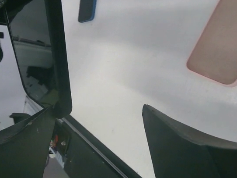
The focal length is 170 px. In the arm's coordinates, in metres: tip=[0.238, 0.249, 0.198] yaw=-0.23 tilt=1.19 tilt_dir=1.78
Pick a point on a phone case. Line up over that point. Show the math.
Phone case: pixel (218, 52)
Spot straight below the gripper: (98, 108)
Gap right in the picture ≈ 0.056 m
Gap up in the picture ≈ 0.081 m
Picture right, in the arm's axes = (cos(yaw), sin(yaw)) = (cos(-0.23), sin(-0.23)) = (0.974, -0.228)
Picture up, in the arm's axes = (-sin(yaw), cos(yaw)) = (0.228, 0.974)
Move = gap right · picture right + gap up · picture up = 0.056 · (0.974, -0.228) + 0.081 · (0.228, 0.974) = (0.073, 0.066) m
Goal = tip + move = (0.238, 0.249) + (0.073, 0.066) = (0.311, 0.315) m
Length of the move = √(0.073² + 0.066²) = 0.098 m
Lined up before the move (within 0.02 m)? 0.098 ≥ 0.02, so no
